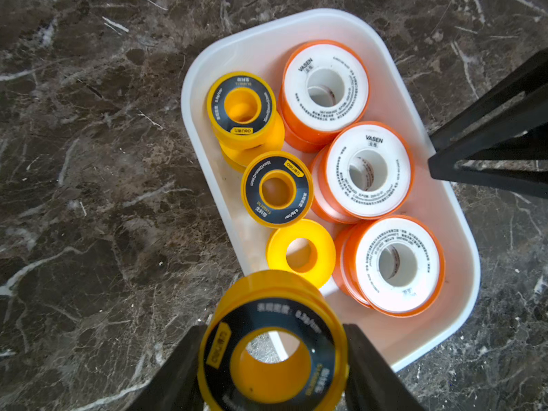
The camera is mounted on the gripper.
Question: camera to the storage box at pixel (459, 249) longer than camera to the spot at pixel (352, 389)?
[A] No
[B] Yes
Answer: [B] Yes

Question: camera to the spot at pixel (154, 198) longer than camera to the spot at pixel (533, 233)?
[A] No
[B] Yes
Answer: [A] No

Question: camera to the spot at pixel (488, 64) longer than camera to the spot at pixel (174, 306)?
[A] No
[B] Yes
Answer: [B] Yes

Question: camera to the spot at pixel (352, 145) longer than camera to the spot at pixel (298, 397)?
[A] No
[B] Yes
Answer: [B] Yes

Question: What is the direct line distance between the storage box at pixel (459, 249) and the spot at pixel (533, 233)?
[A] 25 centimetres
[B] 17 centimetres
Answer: [B] 17 centimetres

